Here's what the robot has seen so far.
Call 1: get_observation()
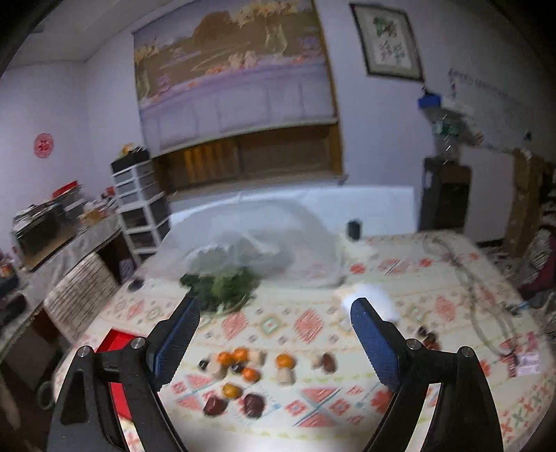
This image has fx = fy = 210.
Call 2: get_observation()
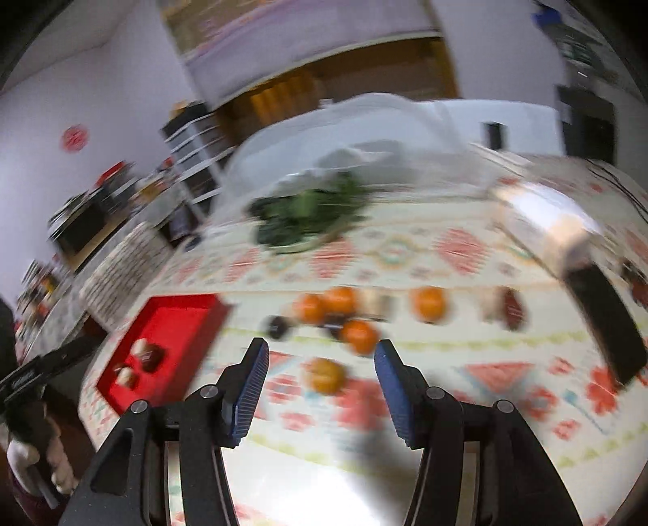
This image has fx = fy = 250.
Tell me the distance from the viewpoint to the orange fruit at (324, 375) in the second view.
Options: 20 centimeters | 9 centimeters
20 centimeters
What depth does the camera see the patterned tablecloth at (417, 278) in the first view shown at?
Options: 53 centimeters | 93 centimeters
53 centimeters
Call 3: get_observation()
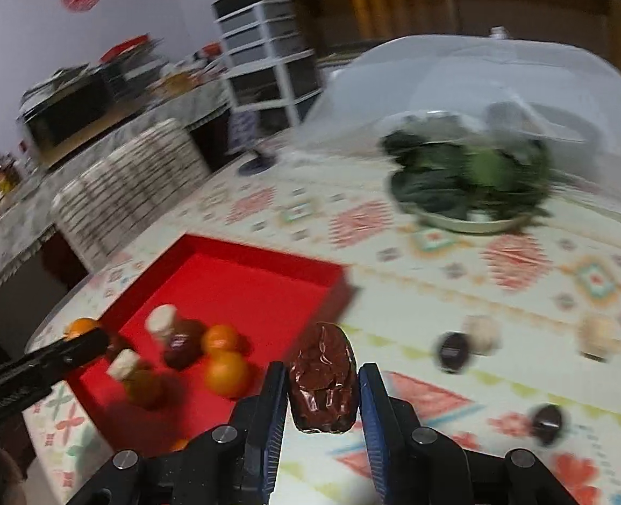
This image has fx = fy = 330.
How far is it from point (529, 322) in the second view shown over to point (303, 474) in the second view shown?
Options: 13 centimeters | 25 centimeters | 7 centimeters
25 centimeters
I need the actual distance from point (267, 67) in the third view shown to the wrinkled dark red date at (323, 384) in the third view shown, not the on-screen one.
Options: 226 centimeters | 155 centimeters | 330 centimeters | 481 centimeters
155 centimeters
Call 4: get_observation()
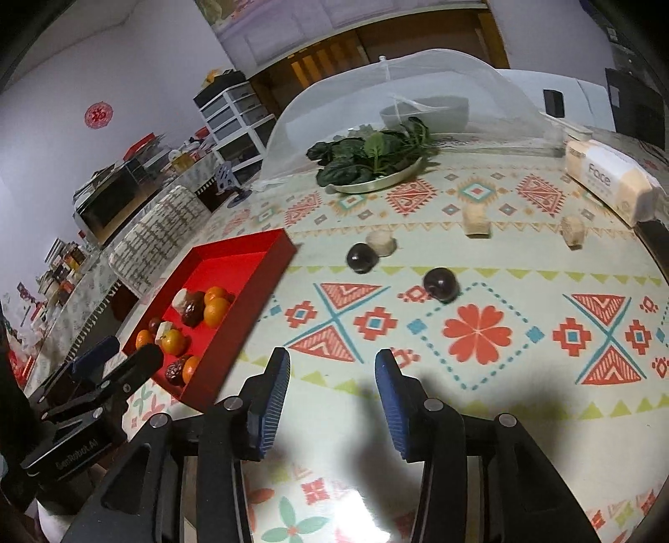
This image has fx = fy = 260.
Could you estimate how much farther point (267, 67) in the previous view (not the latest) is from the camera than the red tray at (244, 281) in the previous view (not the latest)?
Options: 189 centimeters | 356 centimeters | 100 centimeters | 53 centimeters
100 centimeters
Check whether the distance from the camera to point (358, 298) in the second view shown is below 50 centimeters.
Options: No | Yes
Yes
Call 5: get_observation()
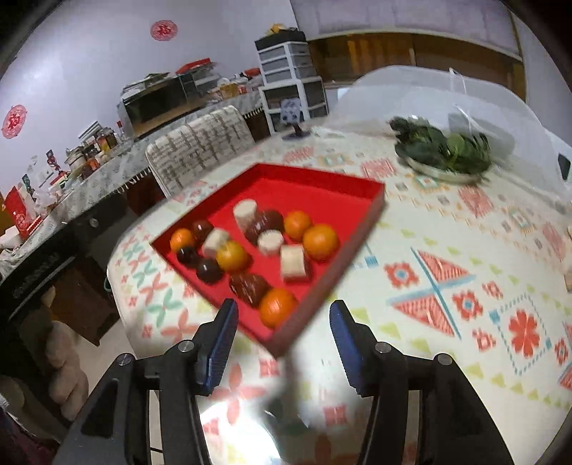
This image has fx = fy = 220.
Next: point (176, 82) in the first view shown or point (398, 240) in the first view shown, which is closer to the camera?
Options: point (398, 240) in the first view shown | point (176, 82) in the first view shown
point (398, 240) in the first view shown
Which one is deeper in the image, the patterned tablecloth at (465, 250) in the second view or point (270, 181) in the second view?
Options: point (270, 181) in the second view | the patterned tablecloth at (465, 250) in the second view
point (270, 181) in the second view
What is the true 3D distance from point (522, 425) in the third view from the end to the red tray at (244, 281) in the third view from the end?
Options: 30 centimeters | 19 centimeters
30 centimeters
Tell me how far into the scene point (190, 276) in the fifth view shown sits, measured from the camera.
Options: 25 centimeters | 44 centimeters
25 centimeters
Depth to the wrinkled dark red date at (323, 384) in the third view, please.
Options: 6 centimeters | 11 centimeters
11 centimeters
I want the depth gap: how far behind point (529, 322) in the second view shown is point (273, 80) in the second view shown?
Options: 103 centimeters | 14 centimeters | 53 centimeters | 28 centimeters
103 centimeters
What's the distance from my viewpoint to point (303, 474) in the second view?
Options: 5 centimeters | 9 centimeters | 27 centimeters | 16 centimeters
16 centimeters
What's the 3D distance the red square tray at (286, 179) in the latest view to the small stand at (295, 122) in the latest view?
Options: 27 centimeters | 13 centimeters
27 centimeters
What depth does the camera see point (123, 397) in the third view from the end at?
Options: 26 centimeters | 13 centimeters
26 centimeters
